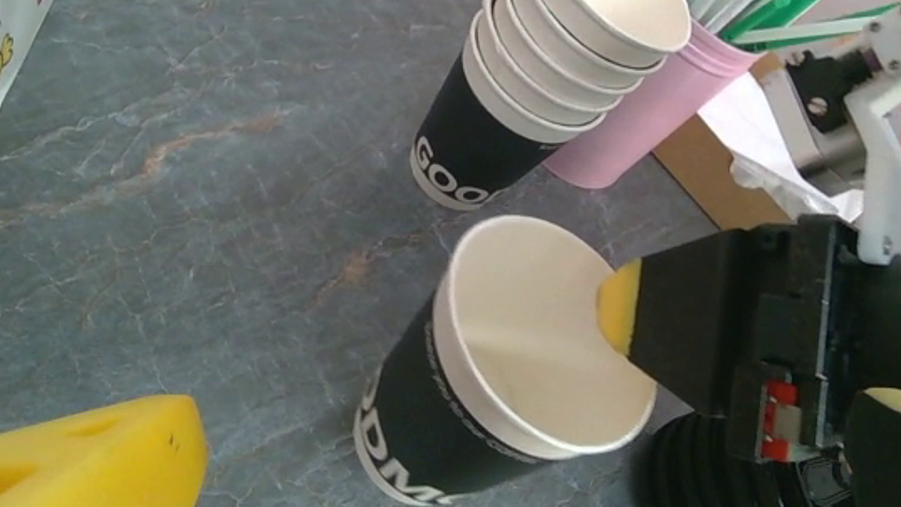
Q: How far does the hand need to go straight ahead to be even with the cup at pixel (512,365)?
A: Around 5.0 in forward.
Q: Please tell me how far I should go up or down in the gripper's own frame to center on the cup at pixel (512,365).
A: Move the gripper 3.9 in down.
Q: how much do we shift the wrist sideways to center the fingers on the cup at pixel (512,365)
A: Close to 0.1 in to the left.
